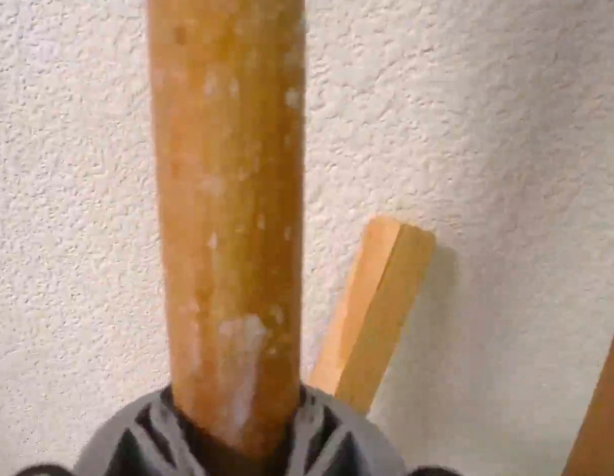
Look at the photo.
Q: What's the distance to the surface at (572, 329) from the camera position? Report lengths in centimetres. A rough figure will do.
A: It's 22 centimetres away.
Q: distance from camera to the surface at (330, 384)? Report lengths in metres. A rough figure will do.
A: 0.19 metres.
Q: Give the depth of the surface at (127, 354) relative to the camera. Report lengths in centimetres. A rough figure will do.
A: Estimated at 24 centimetres.
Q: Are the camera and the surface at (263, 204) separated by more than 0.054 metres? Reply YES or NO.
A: YES
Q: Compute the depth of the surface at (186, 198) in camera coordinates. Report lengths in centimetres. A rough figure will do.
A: It's roughly 8 centimetres from the lens.
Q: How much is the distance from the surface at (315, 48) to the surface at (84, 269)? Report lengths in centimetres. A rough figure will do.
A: approx 14 centimetres
